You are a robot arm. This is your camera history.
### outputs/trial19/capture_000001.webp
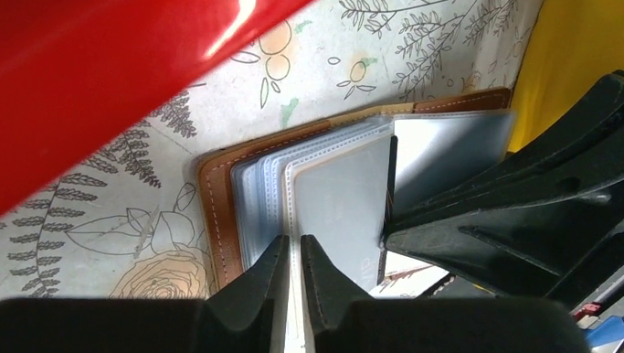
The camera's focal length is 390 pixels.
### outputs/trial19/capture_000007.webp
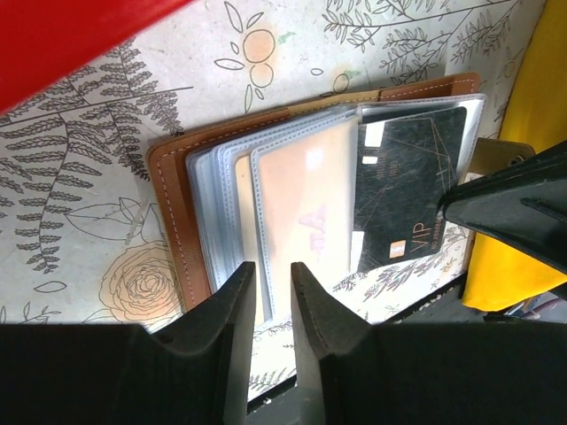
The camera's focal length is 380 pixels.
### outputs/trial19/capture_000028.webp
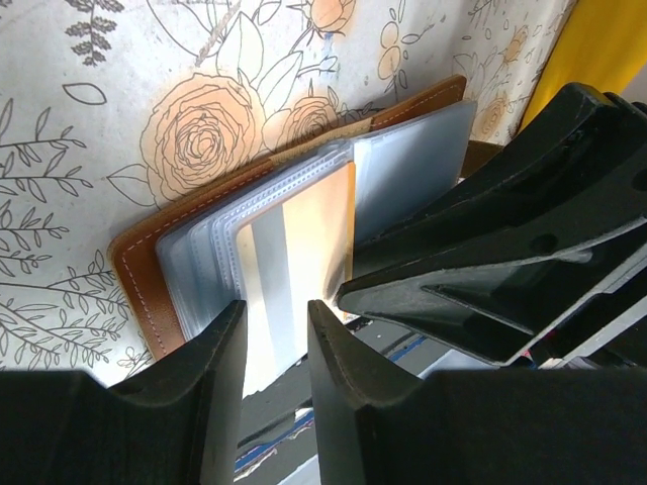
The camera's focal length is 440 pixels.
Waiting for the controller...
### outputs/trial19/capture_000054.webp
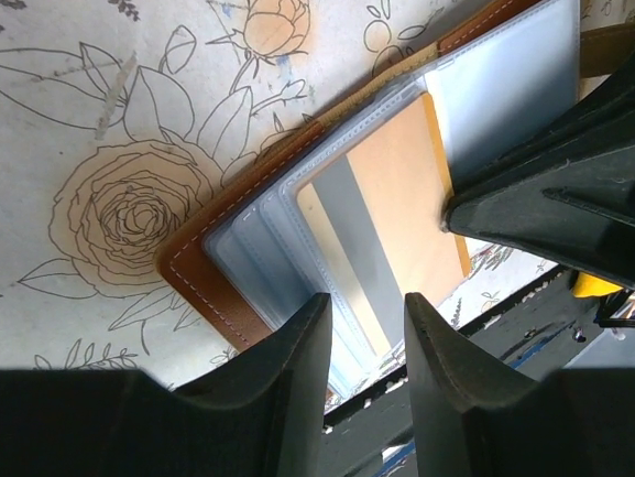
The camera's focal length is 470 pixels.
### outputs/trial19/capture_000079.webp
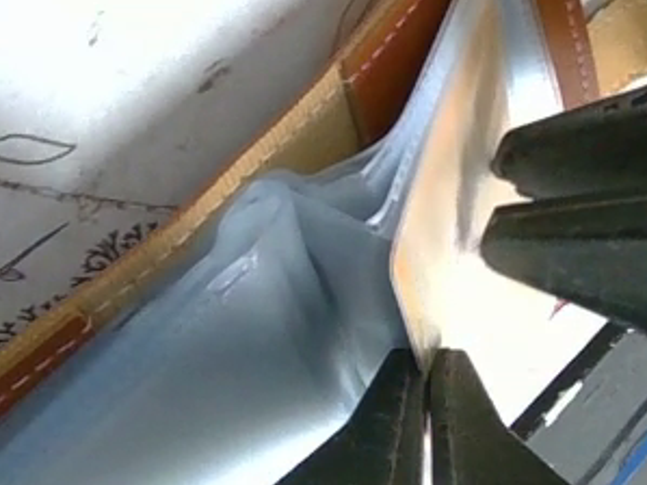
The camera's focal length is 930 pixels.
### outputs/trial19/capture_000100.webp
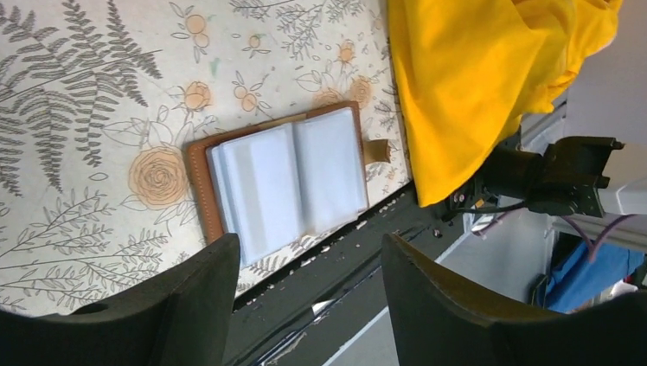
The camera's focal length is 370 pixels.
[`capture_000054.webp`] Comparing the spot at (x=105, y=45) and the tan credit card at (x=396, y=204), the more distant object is the tan credit card at (x=396, y=204).
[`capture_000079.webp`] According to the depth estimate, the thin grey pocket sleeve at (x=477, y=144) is 5.8 inches from the camera.
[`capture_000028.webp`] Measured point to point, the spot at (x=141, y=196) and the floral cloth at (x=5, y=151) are 1.3 inches apart.
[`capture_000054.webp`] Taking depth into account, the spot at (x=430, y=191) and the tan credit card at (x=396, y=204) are 0.6 inches apart.
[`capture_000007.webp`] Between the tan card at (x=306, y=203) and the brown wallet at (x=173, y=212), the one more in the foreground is the brown wallet.
